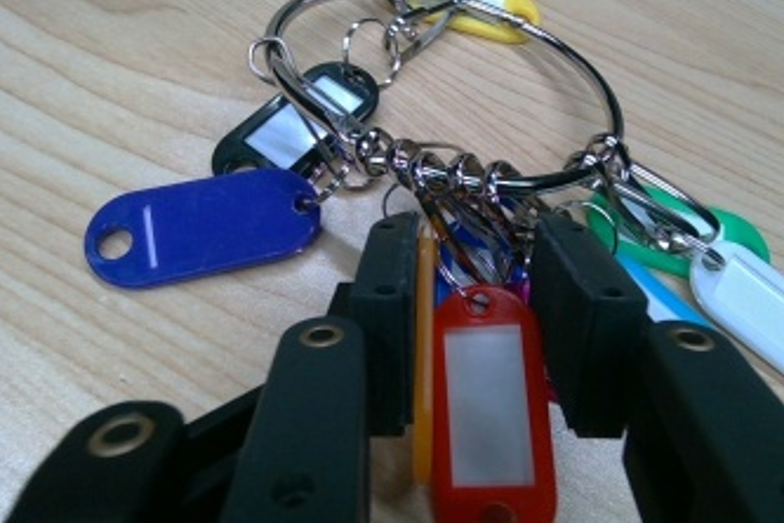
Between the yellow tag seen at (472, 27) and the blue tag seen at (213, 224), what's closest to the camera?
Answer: blue tag
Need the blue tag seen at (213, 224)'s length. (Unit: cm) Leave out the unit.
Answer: 4.6
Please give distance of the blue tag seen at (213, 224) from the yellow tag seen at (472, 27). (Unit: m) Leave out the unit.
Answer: 0.095
